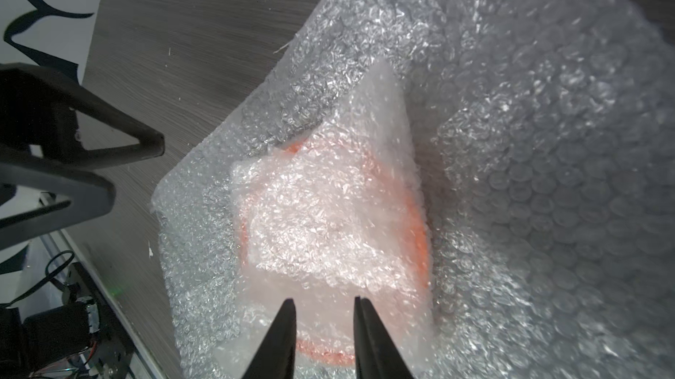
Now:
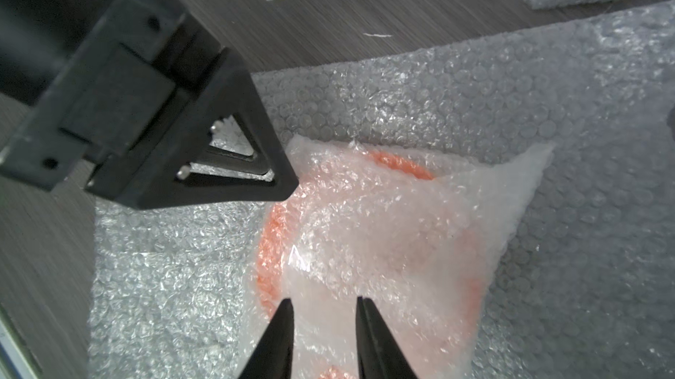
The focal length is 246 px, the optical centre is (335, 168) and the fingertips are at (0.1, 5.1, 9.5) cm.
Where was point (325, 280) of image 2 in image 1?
[281, 268]
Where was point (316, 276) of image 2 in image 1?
[275, 267]
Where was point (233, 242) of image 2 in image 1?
[235, 260]
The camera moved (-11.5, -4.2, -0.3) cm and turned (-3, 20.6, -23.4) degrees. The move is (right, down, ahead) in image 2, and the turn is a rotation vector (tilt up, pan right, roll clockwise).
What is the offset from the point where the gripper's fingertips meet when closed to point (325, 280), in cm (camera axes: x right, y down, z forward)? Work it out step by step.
In image 1: (281, 268)
Lens distortion: small
With the camera's turn undone = (281, 268) rotated by (3, -20.6, 23.4) degrees = (138, 217)
Disparity in x = 138 - 325 = -187 px
Pixels from centre = 138 - 335 = -197 px
Depth = (focal length * move right - pixels from centre * move ahead) / disparity = (246 * (-11.5) - (-197) * (-0.3)) / (-187) = (-2829 - 59.1) / (-187) = -2888.1 / (-187) = 15.4 cm
Right of the camera: about -0.6 cm
Down from the camera: about 6.6 cm
From the fingertips = (right, down, depth) - fingertips = (-0.6, 6.6, 15.4) - (0.1, 5.1, 9.5) = (-0.7, 1.5, 5.9) cm
If I closed now, would that point be between the fingertips? no
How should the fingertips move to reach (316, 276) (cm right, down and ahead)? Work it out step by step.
In image 1: (275, 267)
Lens distortion: small
With the camera's turn undone = (275, 267) rotated by (3, -20.6, 23.4) degrees = (130, 213)
Disparity in x = 130 - 316 = -186 px
Pixels from centre = 130 - 335 = -205 px
Depth = (focal length * move right - pixels from centre * move ahead) / disparity = (246 * (-11.5) - (-205) * (-0.3)) / (-186) = (-2829 - 61.5) / (-186) = -2890.5 / (-186) = 15.5 cm
Right of the camera: about -1.2 cm
Down from the camera: about 6.3 cm
From the fingertips = (right, down, depth) - fingertips = (-1.2, 6.3, 15.5) - (0.1, 5.1, 9.5) = (-1.3, 1.2, 6.0) cm
If I closed now, would that point be between the fingertips? no
